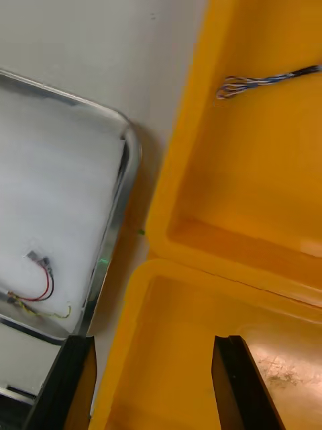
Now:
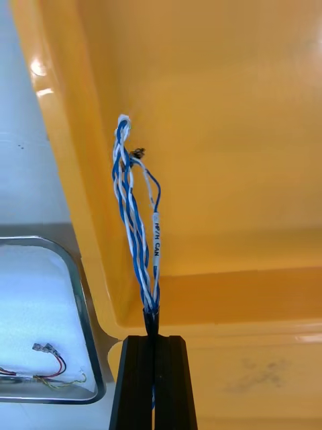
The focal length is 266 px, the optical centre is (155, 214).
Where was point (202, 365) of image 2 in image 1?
[201, 349]
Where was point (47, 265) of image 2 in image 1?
[99, 160]
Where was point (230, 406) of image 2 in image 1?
[206, 413]
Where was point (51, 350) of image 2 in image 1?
[47, 266]
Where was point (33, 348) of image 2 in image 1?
[27, 256]
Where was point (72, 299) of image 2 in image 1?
[105, 211]
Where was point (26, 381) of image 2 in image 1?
out of view
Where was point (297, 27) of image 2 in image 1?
out of view
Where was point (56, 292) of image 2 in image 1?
[91, 196]
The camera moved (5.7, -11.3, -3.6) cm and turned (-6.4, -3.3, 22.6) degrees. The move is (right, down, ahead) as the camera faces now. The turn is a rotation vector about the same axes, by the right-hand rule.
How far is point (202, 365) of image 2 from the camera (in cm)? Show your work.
In image 1: (201, 349)
Lens distortion: small
Without the rotation = (201, 349) rotated by (6.4, 3.3, -22.6) degrees = (256, 286)
Shift in y = 286 - 365 = -79 px
Pixels from centre = 286 - 214 = 72 px
Depth = (focal length * move down - pixels from centre * move ahead) / shift = (266 * (-11.3) - 72 * (-3.6)) / (-79) = (-3005.8 - (-259.2)) / (-79) = -2746.6 / (-79) = 34.8 cm
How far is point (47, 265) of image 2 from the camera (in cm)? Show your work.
In image 1: (99, 160)
Lens distortion: small
Without the rotation = (99, 160) rotated by (6.4, 3.3, -22.6) degrees = (91, 153)
Shift in y = 153 - 265 = -112 px
Pixels from centre = 153 - 214 = -61 px
Depth = (focal length * move down - pixels from centre * move ahead) / shift = (266 * (-11.3) - (-61) * (-3.6)) / (-112) = (-3005.8 - 219.6) / (-112) = -3225.4 / (-112) = 28.8 cm
